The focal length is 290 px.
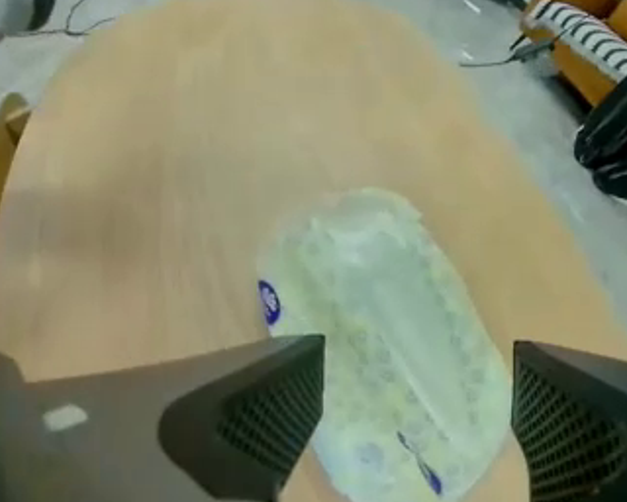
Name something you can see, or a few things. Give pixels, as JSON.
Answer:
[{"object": "packet", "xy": [373, 328]}]

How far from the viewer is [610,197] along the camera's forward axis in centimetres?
73.1

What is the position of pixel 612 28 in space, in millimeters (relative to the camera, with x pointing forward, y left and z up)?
(662, -1341, 1048)

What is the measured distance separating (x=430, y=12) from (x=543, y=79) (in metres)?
0.724

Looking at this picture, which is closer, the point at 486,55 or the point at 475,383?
the point at 475,383

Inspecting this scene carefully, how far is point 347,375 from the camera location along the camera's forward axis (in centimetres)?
17.3

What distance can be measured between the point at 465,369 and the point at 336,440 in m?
0.089

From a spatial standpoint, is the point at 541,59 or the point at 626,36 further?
the point at 541,59

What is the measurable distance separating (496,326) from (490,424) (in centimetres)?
6.7

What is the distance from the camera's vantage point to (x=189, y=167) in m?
0.234

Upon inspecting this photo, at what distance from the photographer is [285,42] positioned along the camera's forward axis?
300mm

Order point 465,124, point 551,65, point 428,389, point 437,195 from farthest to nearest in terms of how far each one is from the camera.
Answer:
point 551,65
point 465,124
point 437,195
point 428,389

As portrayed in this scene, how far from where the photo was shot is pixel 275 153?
23.9 cm

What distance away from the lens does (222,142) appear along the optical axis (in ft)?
0.798

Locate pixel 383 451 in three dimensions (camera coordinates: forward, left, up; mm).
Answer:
(158, -32, -117)

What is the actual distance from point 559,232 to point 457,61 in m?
1.186

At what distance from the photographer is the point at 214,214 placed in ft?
0.718

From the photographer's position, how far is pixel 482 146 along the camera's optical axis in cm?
24.4
